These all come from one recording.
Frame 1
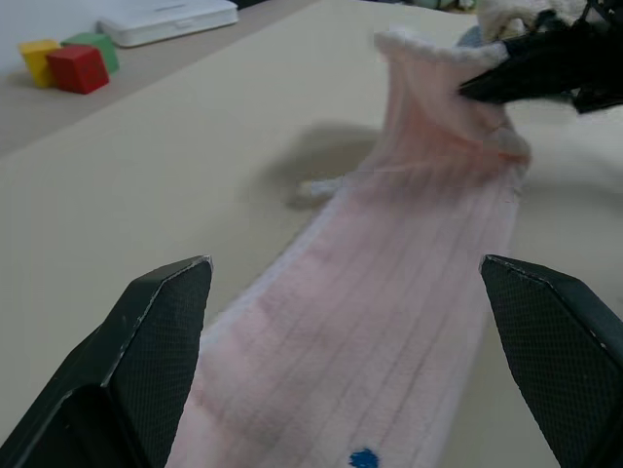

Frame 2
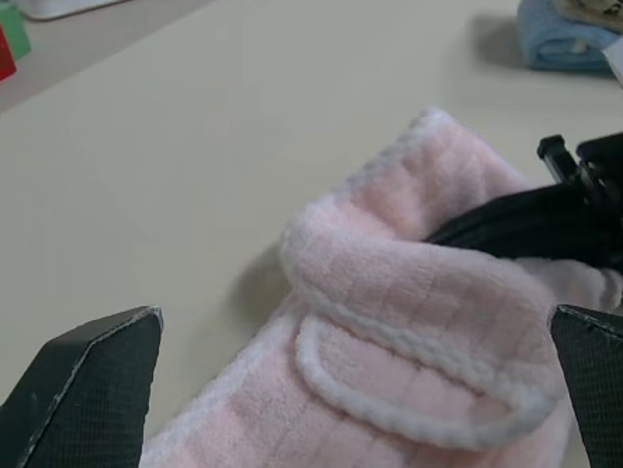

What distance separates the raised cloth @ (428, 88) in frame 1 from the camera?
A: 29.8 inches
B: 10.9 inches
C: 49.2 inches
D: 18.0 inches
B
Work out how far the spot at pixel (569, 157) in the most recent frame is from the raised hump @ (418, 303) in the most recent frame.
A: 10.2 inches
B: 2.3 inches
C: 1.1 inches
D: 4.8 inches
D
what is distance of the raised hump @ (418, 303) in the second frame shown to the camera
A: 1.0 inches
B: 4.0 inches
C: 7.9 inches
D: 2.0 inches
C
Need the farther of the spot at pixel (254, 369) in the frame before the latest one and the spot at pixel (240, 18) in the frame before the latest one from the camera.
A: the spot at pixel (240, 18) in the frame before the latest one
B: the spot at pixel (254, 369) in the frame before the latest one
A
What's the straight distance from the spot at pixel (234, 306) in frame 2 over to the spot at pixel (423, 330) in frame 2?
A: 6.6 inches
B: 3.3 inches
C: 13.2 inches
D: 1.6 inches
B
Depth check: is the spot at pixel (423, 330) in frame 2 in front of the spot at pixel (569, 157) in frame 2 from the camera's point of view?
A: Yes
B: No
A
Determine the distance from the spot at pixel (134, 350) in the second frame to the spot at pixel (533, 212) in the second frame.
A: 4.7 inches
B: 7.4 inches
B
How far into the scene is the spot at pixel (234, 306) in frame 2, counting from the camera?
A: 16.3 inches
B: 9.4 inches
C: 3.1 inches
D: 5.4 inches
B
